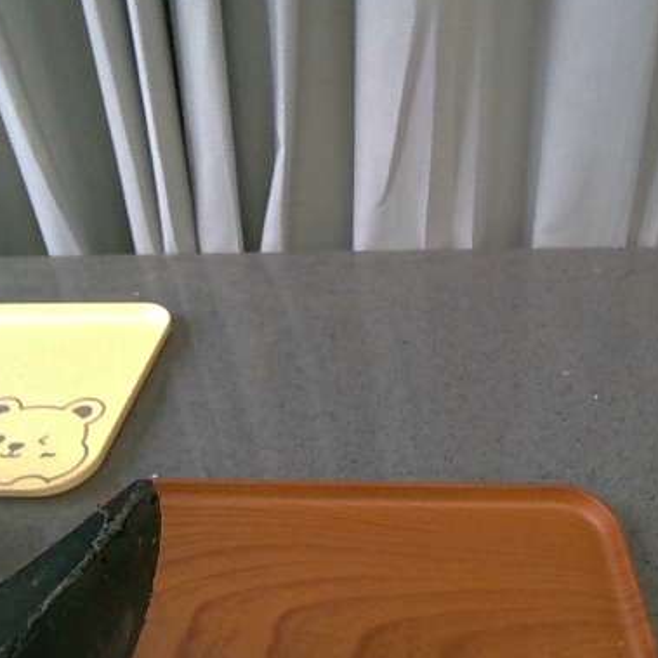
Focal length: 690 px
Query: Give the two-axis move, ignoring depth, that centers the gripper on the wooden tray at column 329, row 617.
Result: 4.0cm to the left, then 23.2cm down.
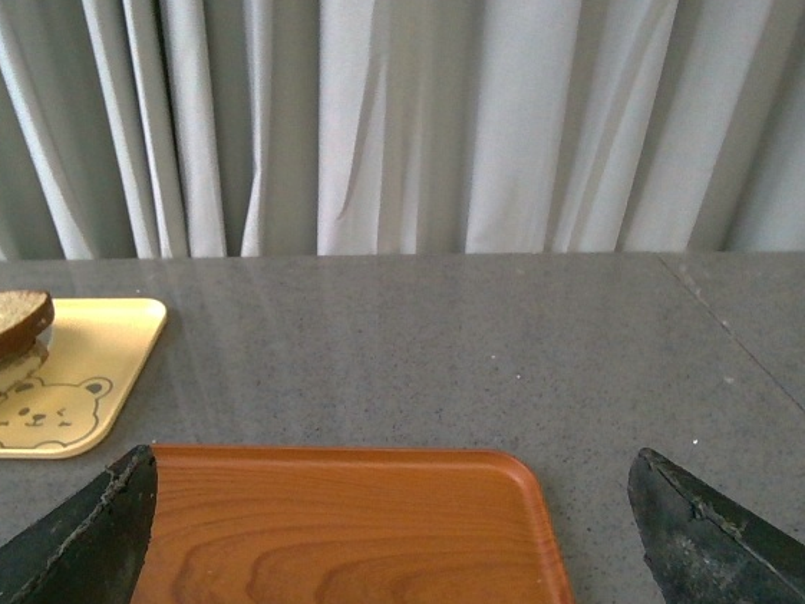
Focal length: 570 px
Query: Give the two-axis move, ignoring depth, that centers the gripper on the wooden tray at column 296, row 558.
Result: 4.0cm to the left, then 23.1cm down.
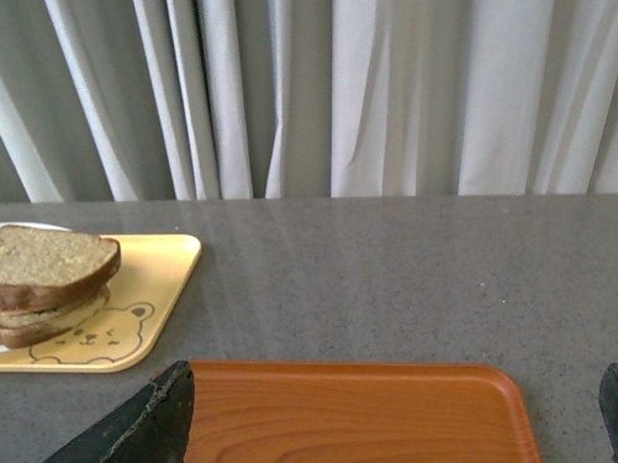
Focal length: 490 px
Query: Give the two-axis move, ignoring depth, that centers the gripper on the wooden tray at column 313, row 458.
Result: 4.0cm to the left, then 23.1cm down.
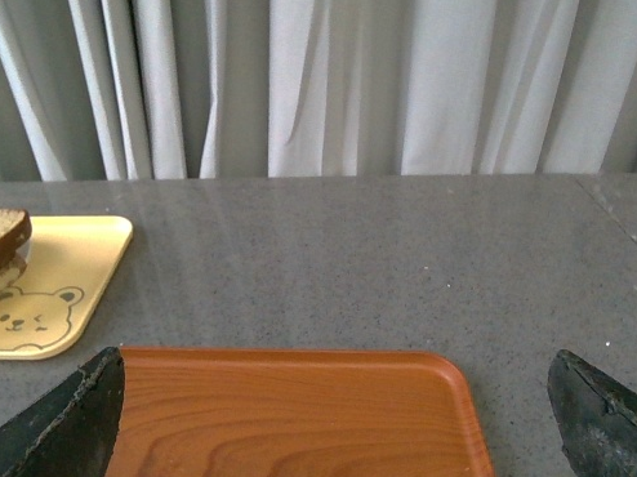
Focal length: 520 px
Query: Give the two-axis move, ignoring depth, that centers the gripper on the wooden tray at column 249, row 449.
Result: 4.0cm to the left, then 23.2cm down.
